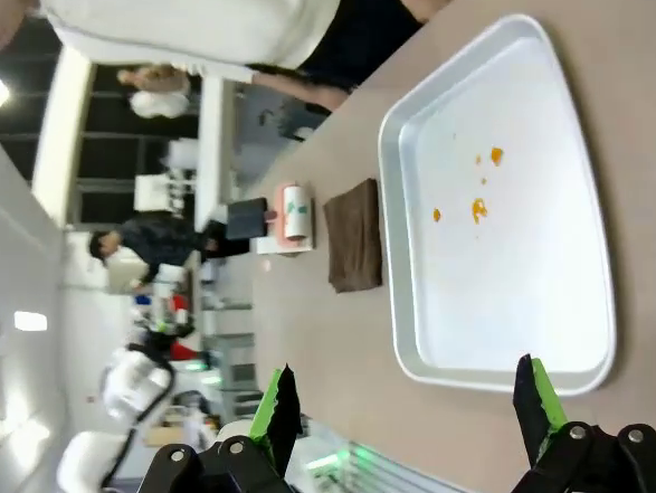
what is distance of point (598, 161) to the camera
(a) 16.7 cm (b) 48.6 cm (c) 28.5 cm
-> (c)
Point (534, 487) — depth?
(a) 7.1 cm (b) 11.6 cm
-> (a)
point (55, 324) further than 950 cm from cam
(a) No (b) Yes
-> (a)
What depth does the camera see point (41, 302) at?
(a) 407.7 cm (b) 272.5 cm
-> (a)
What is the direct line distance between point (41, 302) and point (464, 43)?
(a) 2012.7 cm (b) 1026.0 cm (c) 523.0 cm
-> (c)
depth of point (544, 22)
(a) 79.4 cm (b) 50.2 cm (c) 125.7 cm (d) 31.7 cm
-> (d)
